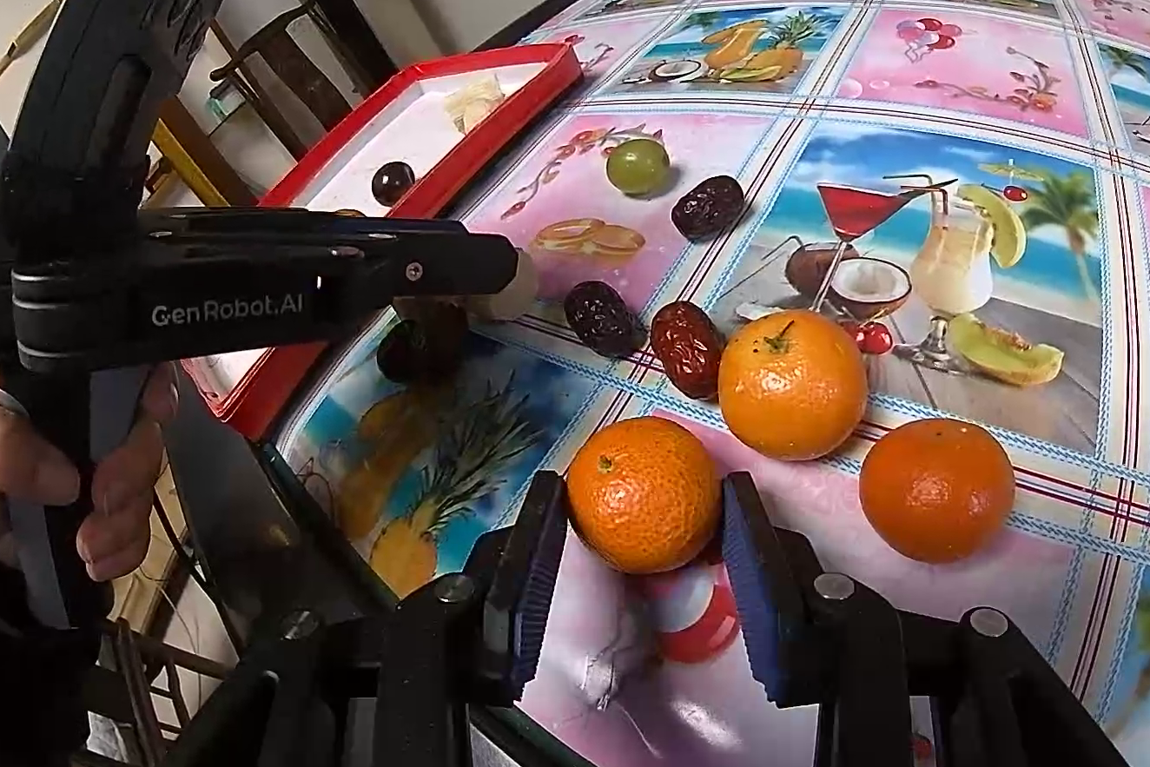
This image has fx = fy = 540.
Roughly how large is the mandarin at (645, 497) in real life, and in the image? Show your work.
Physical size ≈ 3.5 cm
Opposite edges: (636, 418), (654, 573)
Size in pixels = √((654 - 636)² + (573 - 418)²) = 156 px
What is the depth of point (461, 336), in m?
0.194
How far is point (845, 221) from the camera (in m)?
0.174
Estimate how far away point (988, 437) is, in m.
0.094
